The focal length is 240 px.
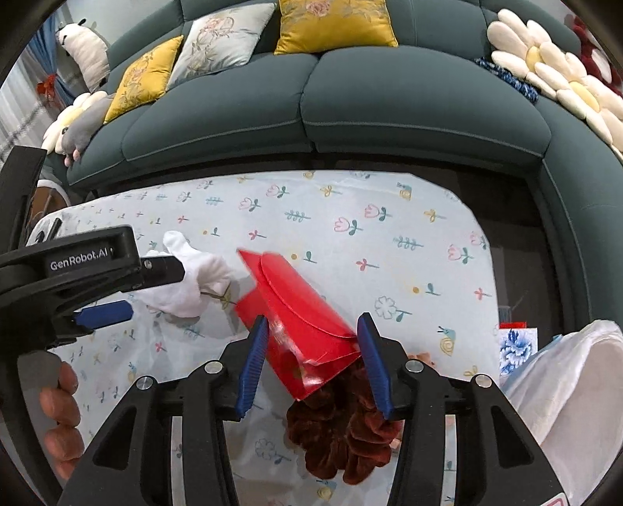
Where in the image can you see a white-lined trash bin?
(564, 396)

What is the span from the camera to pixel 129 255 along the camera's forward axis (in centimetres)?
8.5

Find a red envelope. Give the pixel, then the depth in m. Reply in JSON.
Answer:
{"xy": [300, 318], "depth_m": 0.123}

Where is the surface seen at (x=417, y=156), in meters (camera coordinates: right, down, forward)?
(0.283, -0.285, 0.567)

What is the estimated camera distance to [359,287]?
0.175 metres

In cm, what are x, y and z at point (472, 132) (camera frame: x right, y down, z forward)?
(38.4, -31.3, 42.6)

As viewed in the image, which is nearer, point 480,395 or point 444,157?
point 480,395

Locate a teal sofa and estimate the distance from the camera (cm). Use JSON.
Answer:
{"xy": [350, 104], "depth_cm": 46.4}

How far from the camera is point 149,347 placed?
0.576ft

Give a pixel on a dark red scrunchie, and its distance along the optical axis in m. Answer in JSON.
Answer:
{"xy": [346, 435], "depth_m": 0.107}

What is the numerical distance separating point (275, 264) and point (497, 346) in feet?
0.581

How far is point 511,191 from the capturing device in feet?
2.258

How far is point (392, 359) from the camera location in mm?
82

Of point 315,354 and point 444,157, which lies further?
point 444,157

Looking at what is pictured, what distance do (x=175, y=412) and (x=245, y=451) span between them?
107 millimetres

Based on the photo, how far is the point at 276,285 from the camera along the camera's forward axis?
5.46 inches

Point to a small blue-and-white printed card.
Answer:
[516, 346]

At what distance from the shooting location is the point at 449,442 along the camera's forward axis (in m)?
0.110

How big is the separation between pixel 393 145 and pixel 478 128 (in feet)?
0.769

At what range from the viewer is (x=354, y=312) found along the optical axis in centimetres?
16.7

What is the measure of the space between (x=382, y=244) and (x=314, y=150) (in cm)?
55.6
